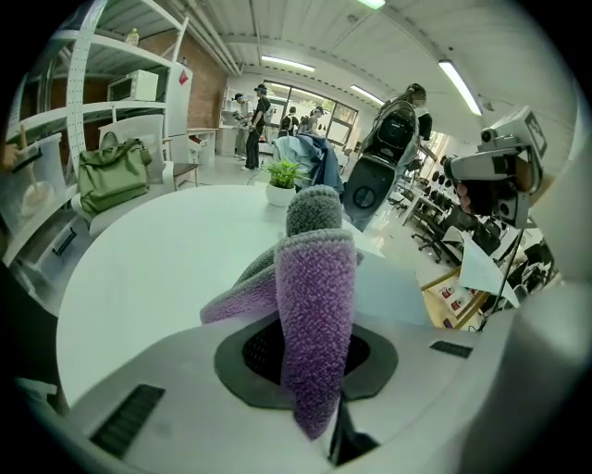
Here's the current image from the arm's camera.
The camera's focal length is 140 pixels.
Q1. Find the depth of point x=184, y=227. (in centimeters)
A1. 17.4 centimeters

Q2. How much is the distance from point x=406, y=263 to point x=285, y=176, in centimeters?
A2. 184.8 centimeters

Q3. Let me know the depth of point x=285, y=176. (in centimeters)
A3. 24.4 centimeters

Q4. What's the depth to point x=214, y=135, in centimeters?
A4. 233.8 centimeters

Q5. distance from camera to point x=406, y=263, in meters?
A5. 1.446 meters

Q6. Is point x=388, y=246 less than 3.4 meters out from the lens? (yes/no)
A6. yes

